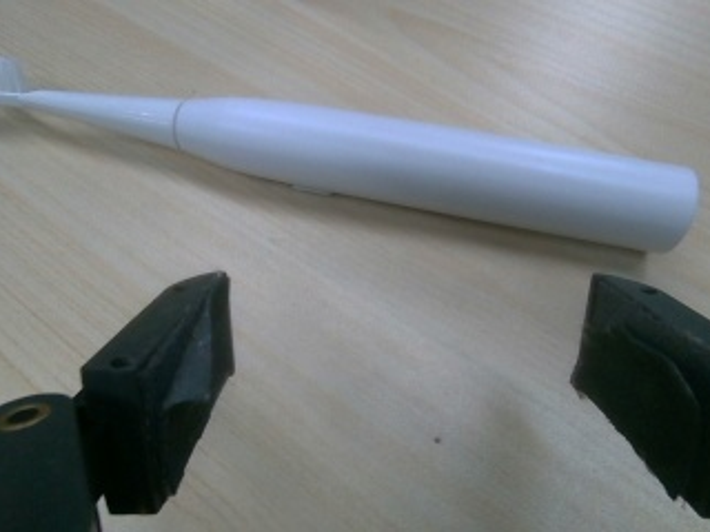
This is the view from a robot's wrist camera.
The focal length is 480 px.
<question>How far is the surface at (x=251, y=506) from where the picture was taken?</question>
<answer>0.121m, roughly.</answer>
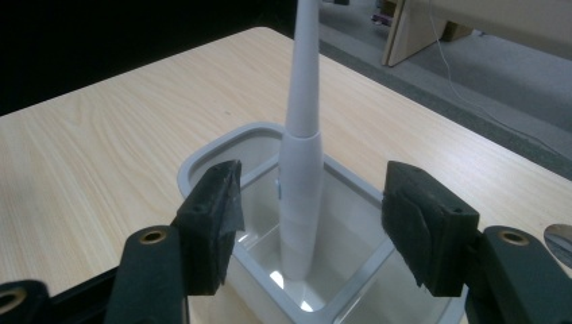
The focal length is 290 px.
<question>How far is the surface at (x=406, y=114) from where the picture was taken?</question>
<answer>0.374m, roughly.</answer>
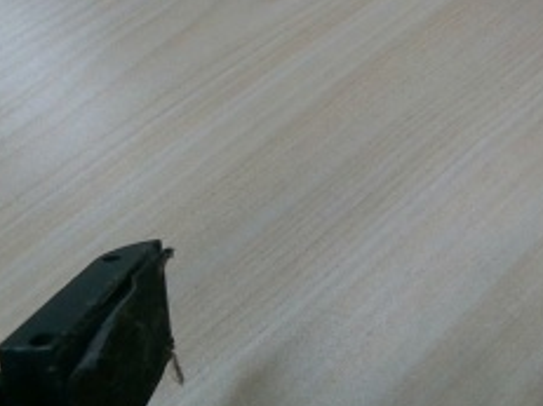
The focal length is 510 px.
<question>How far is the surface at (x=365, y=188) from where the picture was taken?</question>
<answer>0.150m, roughly.</answer>
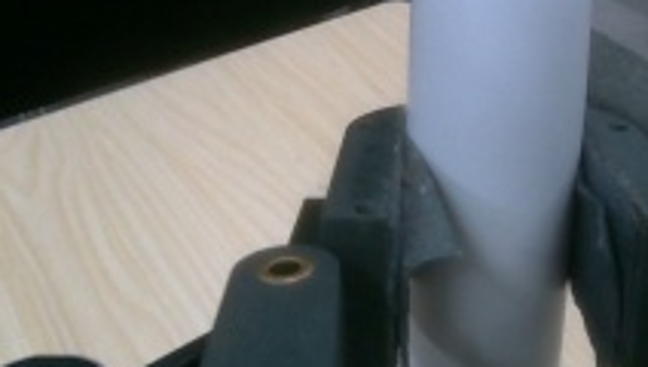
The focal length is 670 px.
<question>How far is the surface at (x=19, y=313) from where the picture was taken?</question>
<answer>0.382m, roughly.</answer>
